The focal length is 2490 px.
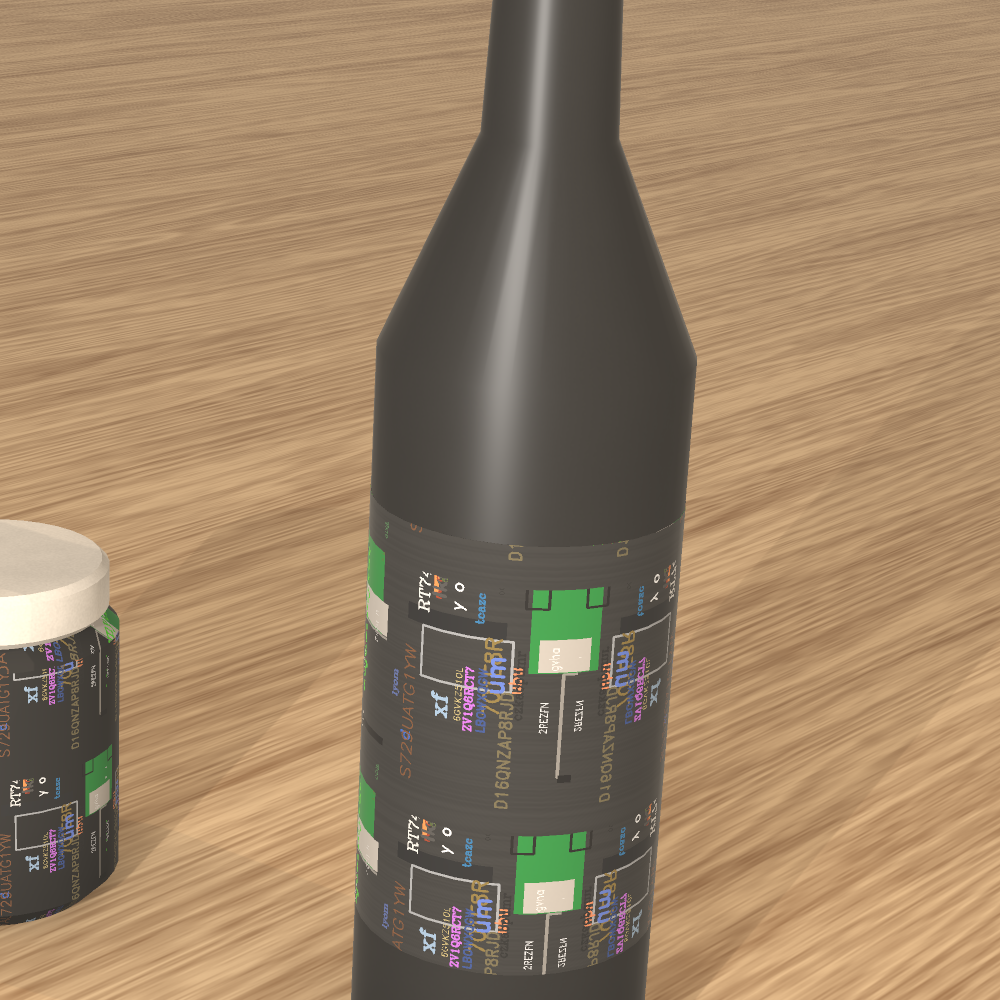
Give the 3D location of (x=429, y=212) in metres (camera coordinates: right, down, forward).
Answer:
(-0.045, -0.184, 1.591)

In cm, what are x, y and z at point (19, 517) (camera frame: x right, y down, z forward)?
(-19.4, 0.7, 100.6)

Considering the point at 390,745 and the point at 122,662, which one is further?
the point at 122,662

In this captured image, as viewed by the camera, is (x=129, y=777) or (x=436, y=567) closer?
(x=436, y=567)

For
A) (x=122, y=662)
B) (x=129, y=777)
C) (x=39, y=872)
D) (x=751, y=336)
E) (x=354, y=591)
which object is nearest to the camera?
(x=39, y=872)

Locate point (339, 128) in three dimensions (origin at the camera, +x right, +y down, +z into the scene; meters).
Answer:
(-0.119, -0.277, 1.850)

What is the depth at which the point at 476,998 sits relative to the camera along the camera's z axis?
60.2 centimetres

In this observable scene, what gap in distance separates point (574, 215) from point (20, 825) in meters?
0.243

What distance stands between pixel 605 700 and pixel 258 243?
3.082 ft

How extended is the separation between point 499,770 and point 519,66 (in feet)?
0.533

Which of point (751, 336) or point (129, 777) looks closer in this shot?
point (129, 777)

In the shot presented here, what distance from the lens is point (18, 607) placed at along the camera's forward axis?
658 millimetres

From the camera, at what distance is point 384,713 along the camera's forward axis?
1.954 ft

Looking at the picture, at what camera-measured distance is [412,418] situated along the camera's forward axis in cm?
56.7

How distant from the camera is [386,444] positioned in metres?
0.578

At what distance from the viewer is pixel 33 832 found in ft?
2.222

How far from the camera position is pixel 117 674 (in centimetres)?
69.5

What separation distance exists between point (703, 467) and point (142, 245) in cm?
47.9

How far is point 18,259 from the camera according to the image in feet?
4.642

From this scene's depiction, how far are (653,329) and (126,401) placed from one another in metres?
0.636

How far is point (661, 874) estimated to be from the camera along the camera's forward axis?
29.13 inches

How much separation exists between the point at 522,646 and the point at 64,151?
1.214 metres

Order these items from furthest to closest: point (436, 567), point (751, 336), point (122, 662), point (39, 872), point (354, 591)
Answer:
1. point (751, 336)
2. point (354, 591)
3. point (122, 662)
4. point (39, 872)
5. point (436, 567)
